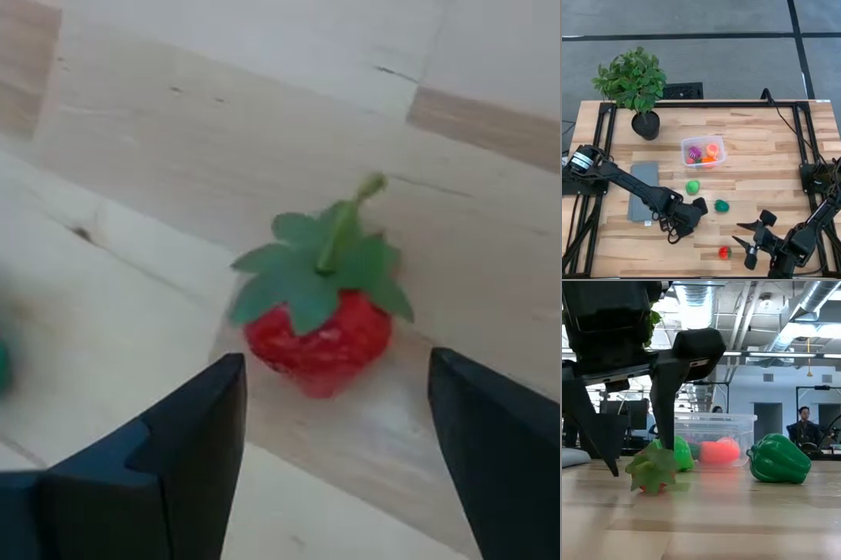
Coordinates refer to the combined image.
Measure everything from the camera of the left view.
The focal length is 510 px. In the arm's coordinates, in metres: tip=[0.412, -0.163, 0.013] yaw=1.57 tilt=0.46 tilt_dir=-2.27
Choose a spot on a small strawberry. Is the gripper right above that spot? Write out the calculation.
Small strawberry: at (321, 317)
Spot straight below the gripper: (334, 373)
Gap right in the image: about -0.002 m
Gap up in the image: about 0.013 m
Image right, in the arm's axes = (cos(yaw), sin(yaw)) = (cos(1.57), sin(1.57)) = (0.001, 1.000)
Image up, in the arm's axes = (-sin(yaw), cos(yaw)) = (-1.000, 0.001)
Move = gap right * image right + gap up * image up = -0.002 * (0.001, 1.000) + 0.013 * (-1.000, 0.001) = (-0.013, -0.002) m
Target = tip + move = (0.412, -0.163) + (-0.013, -0.002) = (0.399, -0.165) m
Length of the move = sqrt((-0.013)^2 + (-0.002)^2) = 0.013 m
Lined up (within 0.02 m)? 0.013 < 0.02, so yes
